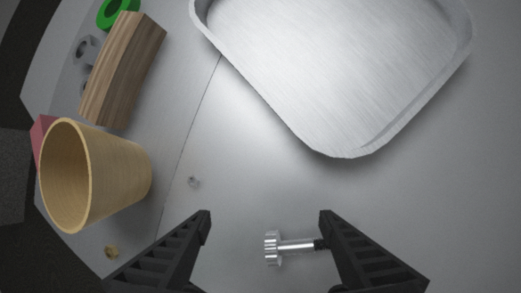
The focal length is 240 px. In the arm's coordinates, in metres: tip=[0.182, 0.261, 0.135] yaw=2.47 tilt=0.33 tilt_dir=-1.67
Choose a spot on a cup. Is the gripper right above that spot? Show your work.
Cup: at (108, 170)
Where the gripper would land: (281, 196)
Offset right in the image ≈ -0.113 m
Offset up in the image ≈ 0.022 m
Image right, in the arm's axes = (cos(yaw), sin(yaw)) = (cos(2.47), sin(2.47)) = (-0.783, 0.622)
Image up, in the arm's axes = (-sin(yaw), cos(yaw)) = (-0.622, -0.783)
Move = offset right × image right + offset up × image up = -0.113 × (-0.783, 0.622) + 0.022 × (-0.622, -0.783) = (0.075, -0.088) m
New position = tip + move = (0.182, 0.261) + (0.075, -0.088) = (0.257, 0.173) m
Distance to move = √(0.075² + (-0.088)²) = 0.116 m
Lined up (within 0.02 m)? 0.116 ≥ 0.02, so no
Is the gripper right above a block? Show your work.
Block: at (121, 69)
Where the gripper would land: (281, 196)
Offset right in the image ≈ -0.139 m
Offset up in the image ≈ 0.111 m
Image right, in the arm's axes = (cos(yaw), sin(yaw)) = (cos(2.47), sin(2.47)) = (-0.783, 0.622)
Image up, in the arm's axes = (-sin(yaw), cos(yaw)) = (-0.622, -0.783)
Move = offset right × image right + offset up × image up = -0.139 × (-0.783, 0.622) + 0.111 × (-0.622, -0.783) = (0.040, -0.173) m
New position = tip + move = (0.182, 0.261) + (0.040, -0.173) = (0.222, 0.088) m
Distance to move = √(0.040² + (-0.173)²) = 0.178 m
Lined up (within 0.02 m)? 0.178 ≥ 0.02, so no
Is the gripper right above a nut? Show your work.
Nut: at (196, 181)
Where the gripper would land: (281, 196)
Offset right in the image ≈ -0.073 m
Offset up in the image ≈ 0.011 m
Image right, in the arm's axes = (cos(yaw), sin(yaw)) = (cos(2.47), sin(2.47)) = (-0.783, 0.622)
Image up, in the arm's axes = (-sin(yaw), cos(yaw)) = (-0.622, -0.783)
Move = offset right × image right + offset up × image up = -0.073 × (-0.783, 0.622) + 0.011 × (-0.622, -0.783) = (0.050, -0.054) m
New position = tip + move = (0.182, 0.261) + (0.050, -0.054) = (0.232, 0.207) m
Distance to move = √(0.050² + (-0.054)²) = 0.074 m
Lined up (within 0.02 m)? 0.074 ≥ 0.02, so no
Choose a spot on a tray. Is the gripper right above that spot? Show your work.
Tray: at (339, 55)
Where the gripper would land: (281, 196)
Offset right in the image ≈ 0.050 m
Offset up in the image ≈ 0.114 m
Image right, in the arm's axes = (cos(yaw), sin(yaw)) = (cos(2.47), sin(2.47)) = (-0.783, 0.622)
Image up, in the arm's axes = (-sin(yaw), cos(yaw)) = (-0.622, -0.783)
Move = offset right × image right + offset up × image up = 0.050 × (-0.783, 0.622) + 0.114 × (-0.622, -0.783) = (-0.110, -0.058) m
New position = tip + move = (0.182, 0.261) + (-0.110, -0.058) = (0.072, 0.203) m
Distance to move = √((-0.110)² + (-0.058)²) = 0.124 m
Lined up (within 0.02 m)? 0.124 ≥ 0.02, so no
